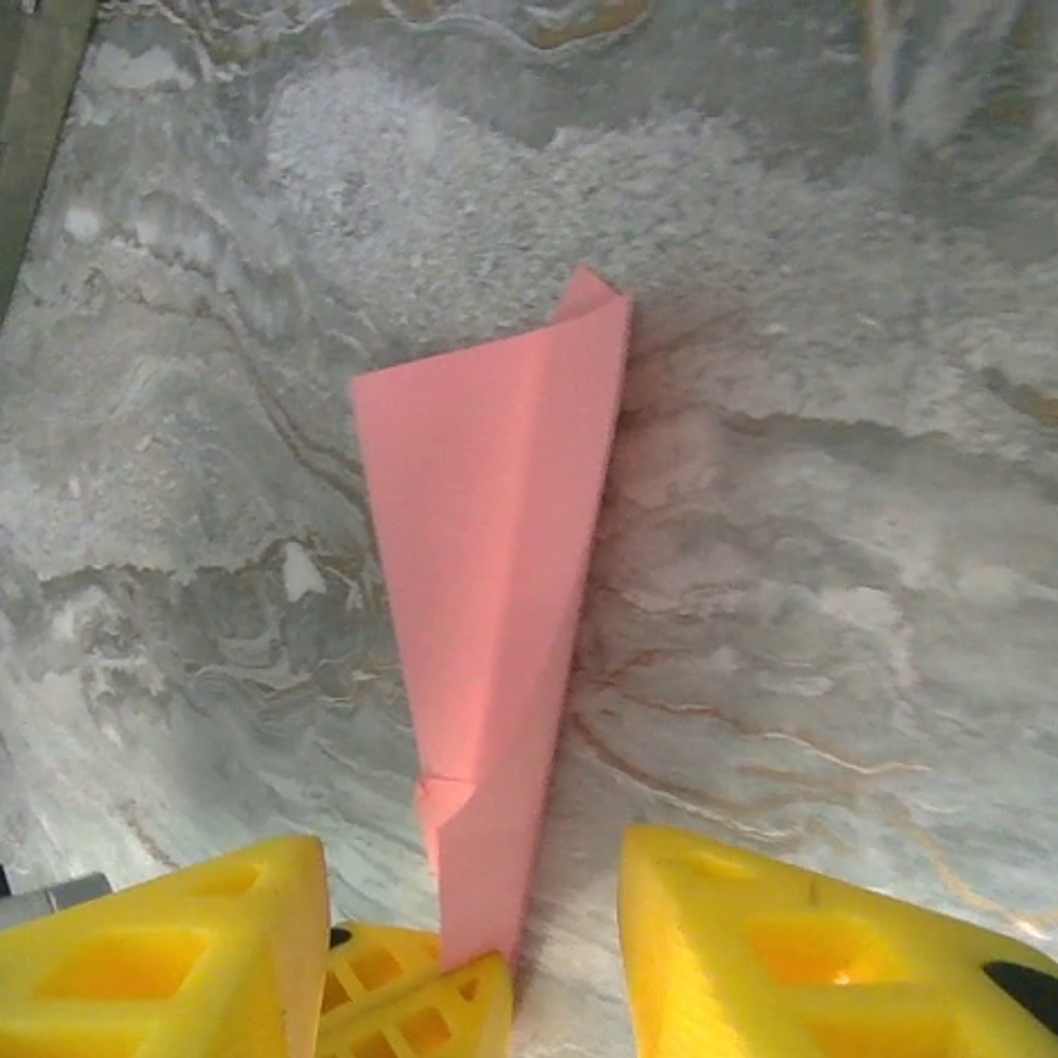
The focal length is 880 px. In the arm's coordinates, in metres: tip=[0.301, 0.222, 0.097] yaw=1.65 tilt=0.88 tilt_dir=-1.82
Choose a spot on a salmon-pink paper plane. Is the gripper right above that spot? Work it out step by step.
Salmon-pink paper plane: pixel (489, 437)
Where the gripper would land: (838, 688)
Error right in the image ≈ -0.064 m
Error up in the image ≈ 0.039 m
Image right, in the arm's axes = (cos(yaw), sin(yaw)) = (cos(1.65), sin(1.65)) = (-0.079, 0.997)
Image up, in the arm's axes = (-sin(yaw), cos(yaw)) = (-0.997, -0.079)
Move = error right × image right + error up × image up = -0.064 × (-0.079, 0.997) + 0.039 × (-0.997, -0.079) = (-0.034, -0.067) m
New position = tip + move = (0.301, 0.222) + (-0.034, -0.067) = (0.267, 0.155) m
Distance to move = √((-0.034)² + (-0.067)²) = 0.075 m
Lined up (within 0.02 m)? 0.075 ≥ 0.02, so no
